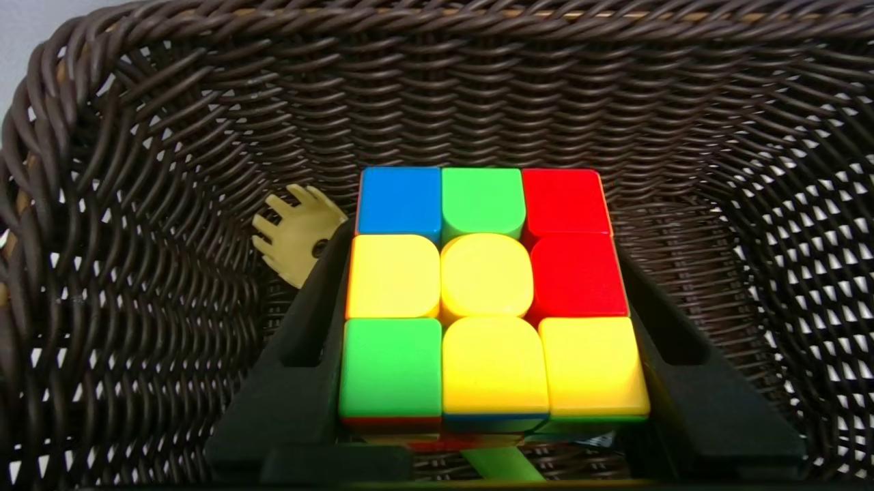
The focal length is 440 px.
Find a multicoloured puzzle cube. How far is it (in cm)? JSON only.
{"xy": [489, 345], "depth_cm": 8.6}
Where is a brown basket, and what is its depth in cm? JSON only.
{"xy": [195, 103], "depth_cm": 14.6}
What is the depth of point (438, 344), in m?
0.09
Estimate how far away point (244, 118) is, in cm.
16.2
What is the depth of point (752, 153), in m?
0.20
